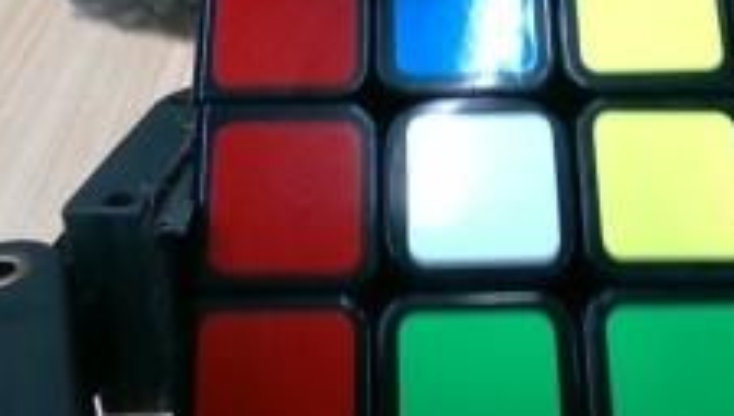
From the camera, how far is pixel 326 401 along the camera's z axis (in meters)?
0.075

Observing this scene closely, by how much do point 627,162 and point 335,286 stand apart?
0.114 feet

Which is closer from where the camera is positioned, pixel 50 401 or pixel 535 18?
pixel 50 401

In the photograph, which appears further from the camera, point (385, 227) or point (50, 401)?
point (385, 227)

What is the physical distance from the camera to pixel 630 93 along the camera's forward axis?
79 millimetres

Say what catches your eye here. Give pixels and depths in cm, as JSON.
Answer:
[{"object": "cube", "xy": [480, 224], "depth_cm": 7.7}]

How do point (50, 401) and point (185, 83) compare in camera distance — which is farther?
point (185, 83)

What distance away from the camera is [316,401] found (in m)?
0.075

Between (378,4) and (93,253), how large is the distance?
4.2cm

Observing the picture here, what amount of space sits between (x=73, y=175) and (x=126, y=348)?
0.219 m

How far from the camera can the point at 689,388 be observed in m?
0.071

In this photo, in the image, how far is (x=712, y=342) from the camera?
0.072 m

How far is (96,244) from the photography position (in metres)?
0.075

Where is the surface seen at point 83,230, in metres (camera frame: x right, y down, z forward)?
(-0.029, 0.002, 0.074)

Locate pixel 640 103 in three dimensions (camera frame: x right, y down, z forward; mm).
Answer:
(31, -12, 79)

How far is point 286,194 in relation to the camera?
0.080m

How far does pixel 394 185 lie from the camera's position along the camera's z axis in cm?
7.9
